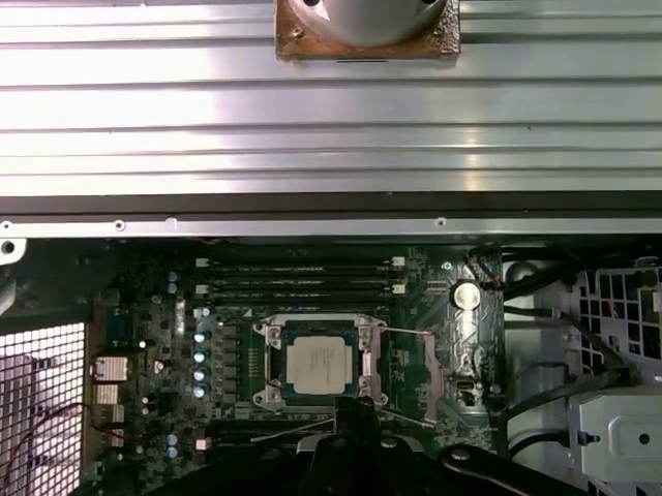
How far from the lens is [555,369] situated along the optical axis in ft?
1.068

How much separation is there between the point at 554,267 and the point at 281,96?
0.269 meters

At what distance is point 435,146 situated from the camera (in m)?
0.349

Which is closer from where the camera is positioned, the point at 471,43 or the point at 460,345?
the point at 460,345

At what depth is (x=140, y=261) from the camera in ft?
1.064

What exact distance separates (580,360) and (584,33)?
10.96 inches

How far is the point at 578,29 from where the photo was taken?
35.1 cm

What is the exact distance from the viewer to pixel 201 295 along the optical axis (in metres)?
0.311

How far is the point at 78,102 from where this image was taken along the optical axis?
35.7cm

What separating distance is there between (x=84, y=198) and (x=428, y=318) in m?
0.243

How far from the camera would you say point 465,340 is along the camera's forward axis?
1.037 ft

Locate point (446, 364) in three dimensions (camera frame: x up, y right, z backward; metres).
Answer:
(-0.086, 0.089, -0.315)

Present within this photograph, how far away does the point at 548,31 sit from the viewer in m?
0.352

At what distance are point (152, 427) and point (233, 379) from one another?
73 mm

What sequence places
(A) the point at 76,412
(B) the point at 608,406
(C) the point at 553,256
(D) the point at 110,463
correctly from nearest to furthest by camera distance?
1. (B) the point at 608,406
2. (A) the point at 76,412
3. (D) the point at 110,463
4. (C) the point at 553,256

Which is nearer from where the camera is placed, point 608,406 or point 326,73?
point 608,406

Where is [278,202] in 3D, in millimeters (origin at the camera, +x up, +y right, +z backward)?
(22, -22, -173)

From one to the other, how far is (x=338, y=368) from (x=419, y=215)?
17.2 centimetres

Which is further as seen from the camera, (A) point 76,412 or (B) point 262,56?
(B) point 262,56

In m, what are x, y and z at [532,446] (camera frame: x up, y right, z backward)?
(-0.154, 0.159, -0.321)

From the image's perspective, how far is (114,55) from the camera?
35.7 cm

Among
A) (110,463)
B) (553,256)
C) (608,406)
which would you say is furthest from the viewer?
(553,256)

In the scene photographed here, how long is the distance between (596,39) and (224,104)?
32.7cm
